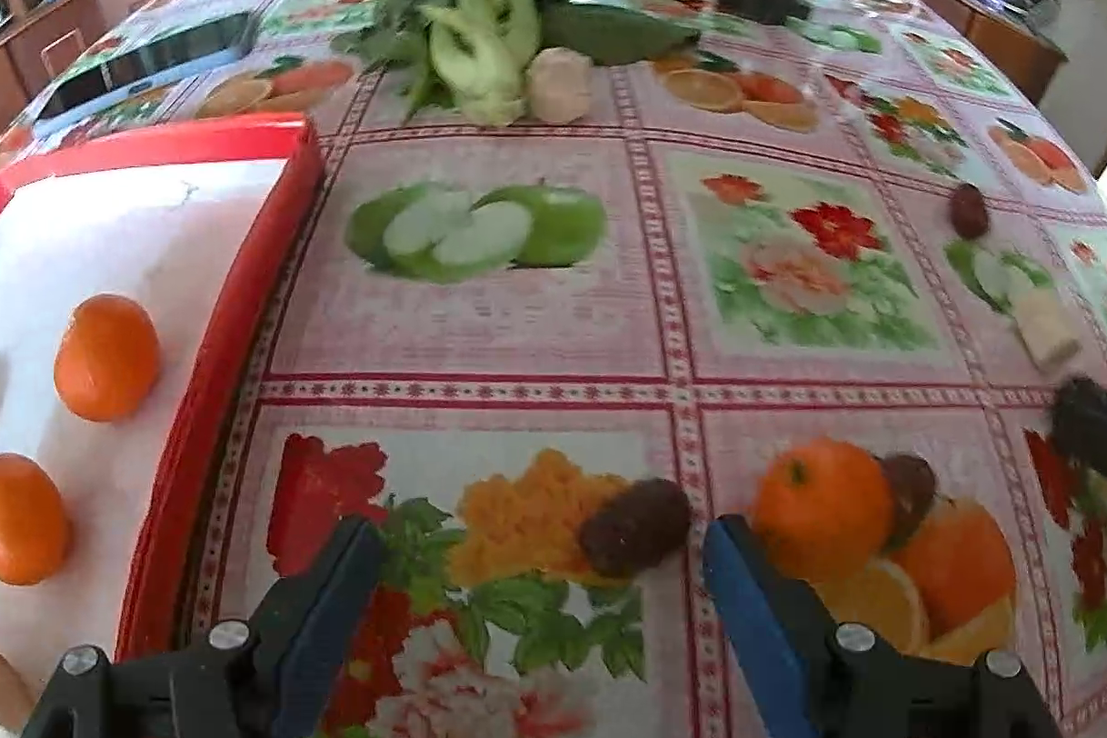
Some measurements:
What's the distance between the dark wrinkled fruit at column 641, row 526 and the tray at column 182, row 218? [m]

0.199 m

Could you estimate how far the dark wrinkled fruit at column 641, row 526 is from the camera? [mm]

114 mm

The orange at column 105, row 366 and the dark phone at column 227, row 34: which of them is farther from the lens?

the dark phone

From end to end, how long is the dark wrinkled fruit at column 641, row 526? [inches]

1.0 in

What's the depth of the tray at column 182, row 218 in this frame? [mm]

181 mm

